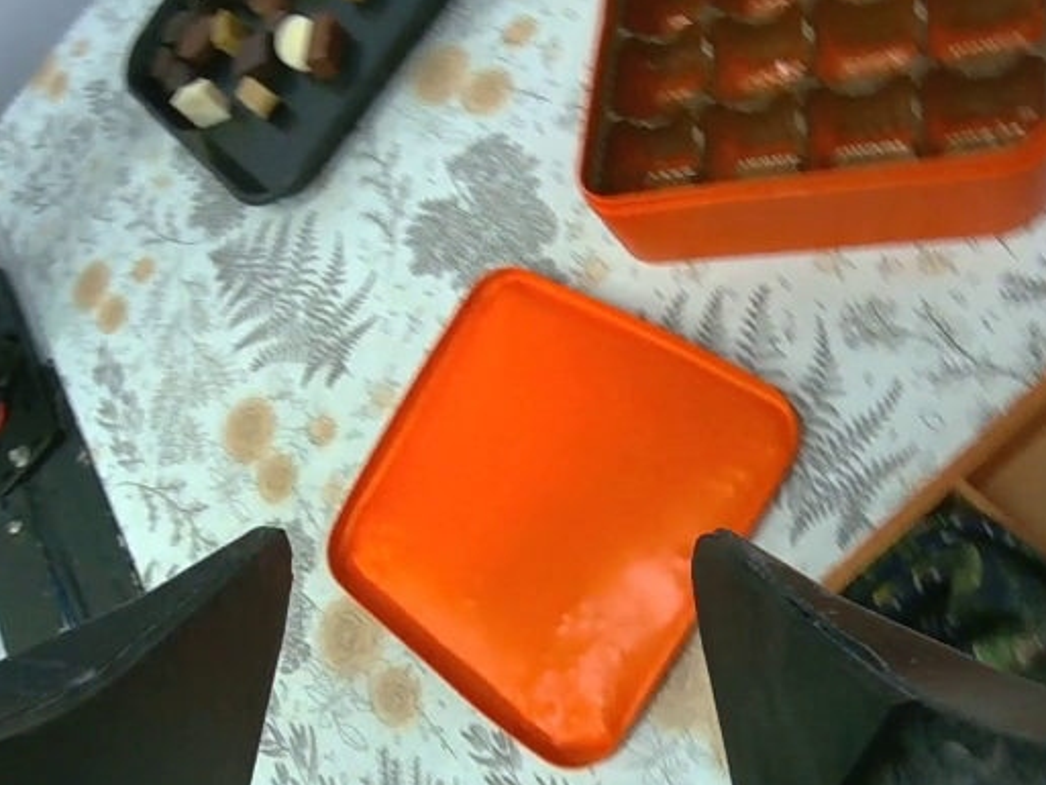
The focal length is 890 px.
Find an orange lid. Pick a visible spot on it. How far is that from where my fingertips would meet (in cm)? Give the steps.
Where the fingertips would meet: pixel (491, 551), depth: about 14.9 cm
Orange lid: pixel (559, 494), depth: about 41.0 cm
Ahead = object depth - fingertip depth = 41.0 - 14.9 = 26.1 cm
Right of the fingertips: about 3.0 cm
Down from the fingertips: about 0.6 cm
Total distance = sqrt(ahead^2 + right^2 + down^2) = sqrt(26.1^2 + 3.0^2 + 0.6^2) = 26.3 cm
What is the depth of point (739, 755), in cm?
12.4
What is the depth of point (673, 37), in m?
0.399
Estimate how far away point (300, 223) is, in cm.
54.7
